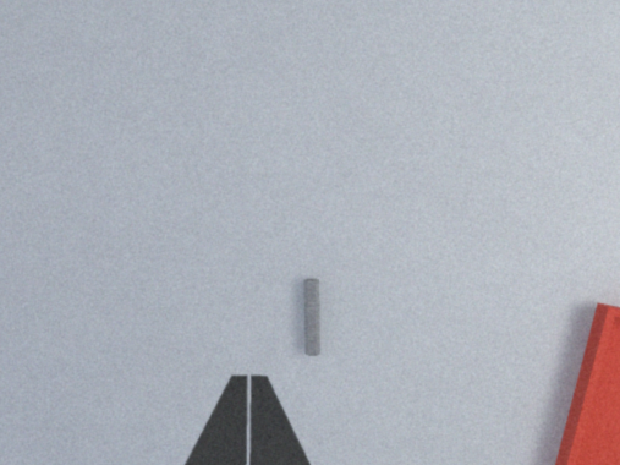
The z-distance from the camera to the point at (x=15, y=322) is 33.5 centimeters.
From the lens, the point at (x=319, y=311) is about 32.5 centimeters away.
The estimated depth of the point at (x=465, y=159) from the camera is 31.6 centimeters.
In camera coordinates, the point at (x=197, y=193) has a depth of 32.5 centimeters.
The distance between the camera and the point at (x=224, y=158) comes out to 32.3 centimeters.
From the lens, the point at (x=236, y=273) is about 32.6 centimeters away.
